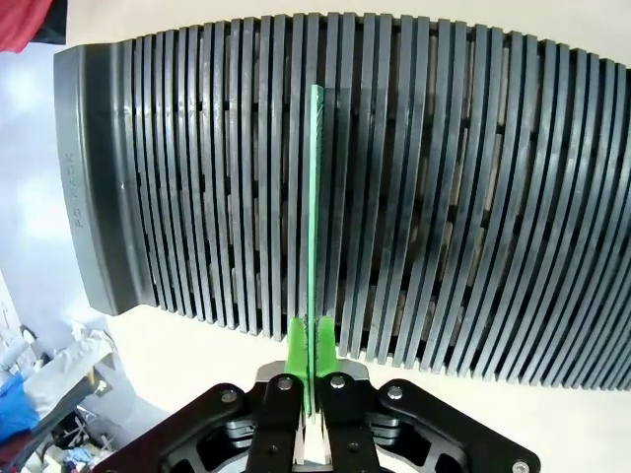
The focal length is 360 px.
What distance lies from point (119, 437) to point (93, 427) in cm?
42.9

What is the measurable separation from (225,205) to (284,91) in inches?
2.71

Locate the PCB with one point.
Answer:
[314,218]

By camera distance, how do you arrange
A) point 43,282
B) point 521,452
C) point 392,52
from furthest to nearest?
point 43,282 → point 392,52 → point 521,452

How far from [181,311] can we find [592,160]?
0.834 feet

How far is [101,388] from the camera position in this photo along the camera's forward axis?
2.214 m

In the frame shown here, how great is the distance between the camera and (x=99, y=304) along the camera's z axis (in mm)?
217

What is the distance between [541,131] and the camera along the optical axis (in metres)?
0.127

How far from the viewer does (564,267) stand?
147 mm

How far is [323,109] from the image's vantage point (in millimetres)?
154

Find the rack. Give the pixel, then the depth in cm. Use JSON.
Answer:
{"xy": [444, 197], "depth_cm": 15.3}

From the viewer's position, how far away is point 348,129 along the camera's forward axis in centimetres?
15.4

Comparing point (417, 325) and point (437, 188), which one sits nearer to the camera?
point (437, 188)

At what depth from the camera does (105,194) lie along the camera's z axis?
0.637 ft

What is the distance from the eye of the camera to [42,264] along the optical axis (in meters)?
1.950

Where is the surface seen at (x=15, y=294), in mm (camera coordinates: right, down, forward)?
(-2631, 460, 2320)

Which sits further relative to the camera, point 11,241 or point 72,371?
point 11,241

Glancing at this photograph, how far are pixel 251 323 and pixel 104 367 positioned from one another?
2.491 m

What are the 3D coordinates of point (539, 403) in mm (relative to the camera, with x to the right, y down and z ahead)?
(160, 115, 200)
